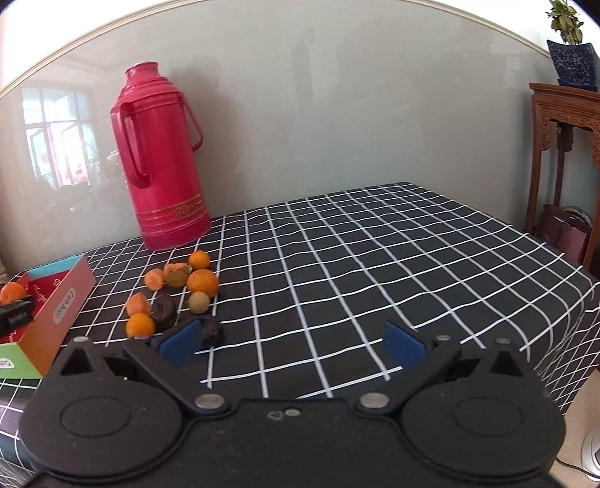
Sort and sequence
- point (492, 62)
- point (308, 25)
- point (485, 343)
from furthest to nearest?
point (492, 62)
point (308, 25)
point (485, 343)

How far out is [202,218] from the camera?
0.519 meters

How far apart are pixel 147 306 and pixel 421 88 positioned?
771mm

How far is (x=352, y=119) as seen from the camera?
595 mm

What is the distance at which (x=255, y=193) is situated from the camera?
2.050ft

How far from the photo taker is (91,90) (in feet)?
1.438

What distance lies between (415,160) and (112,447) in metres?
0.782

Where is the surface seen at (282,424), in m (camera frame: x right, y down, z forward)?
(-0.002, 0.035, 0.050)

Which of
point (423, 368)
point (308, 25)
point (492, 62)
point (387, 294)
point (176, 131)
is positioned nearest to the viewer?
point (423, 368)

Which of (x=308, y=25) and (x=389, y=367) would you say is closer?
(x=389, y=367)

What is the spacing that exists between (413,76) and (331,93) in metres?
0.243

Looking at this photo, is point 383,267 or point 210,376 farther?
point 383,267

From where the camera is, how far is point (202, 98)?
1.689 ft

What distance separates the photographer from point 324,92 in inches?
21.96

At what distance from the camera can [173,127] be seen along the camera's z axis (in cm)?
42.2

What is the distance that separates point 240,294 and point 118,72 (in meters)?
0.582

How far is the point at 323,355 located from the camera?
225 millimetres

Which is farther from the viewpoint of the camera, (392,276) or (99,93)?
(99,93)

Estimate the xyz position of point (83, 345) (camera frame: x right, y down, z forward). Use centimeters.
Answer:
(-6.8, 2.9, 6.9)

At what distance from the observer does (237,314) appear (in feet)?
0.962

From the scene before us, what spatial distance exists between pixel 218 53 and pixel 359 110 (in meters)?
0.355

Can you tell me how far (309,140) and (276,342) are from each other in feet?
1.618

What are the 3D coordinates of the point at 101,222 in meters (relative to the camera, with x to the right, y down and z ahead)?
(-0.474, -0.082, 0.572)
